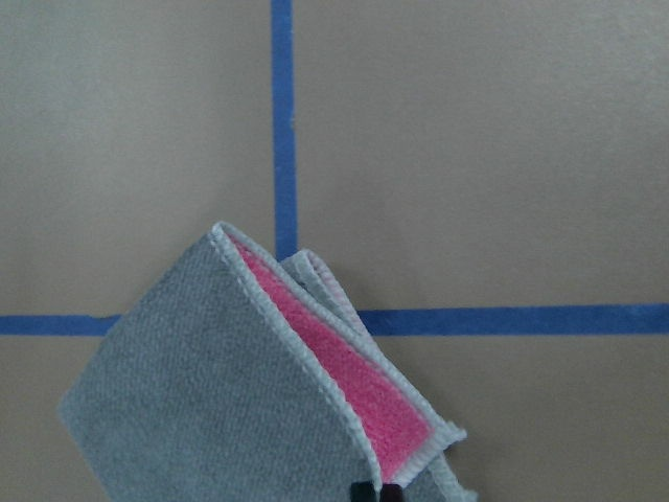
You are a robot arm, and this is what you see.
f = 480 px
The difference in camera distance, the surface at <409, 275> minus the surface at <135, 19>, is -5.4 cm.
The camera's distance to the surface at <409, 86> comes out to 19.1 cm.
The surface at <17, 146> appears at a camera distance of 25.7 cm.
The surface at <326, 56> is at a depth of 20.3 cm.
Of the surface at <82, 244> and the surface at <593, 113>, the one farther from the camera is the surface at <82, 244>.
